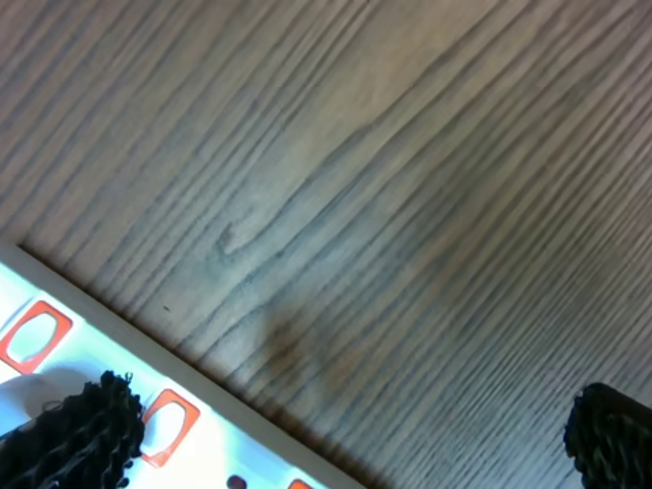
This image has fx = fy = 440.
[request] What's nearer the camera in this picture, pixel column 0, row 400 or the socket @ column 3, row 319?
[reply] Pixel column 0, row 400.
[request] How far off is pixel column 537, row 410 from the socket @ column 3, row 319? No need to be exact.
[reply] 0.19 metres.
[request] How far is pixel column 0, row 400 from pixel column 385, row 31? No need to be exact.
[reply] 0.17 metres.
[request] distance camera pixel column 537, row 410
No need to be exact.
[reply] 0.16 metres.
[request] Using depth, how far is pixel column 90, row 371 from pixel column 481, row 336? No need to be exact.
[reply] 0.14 metres.
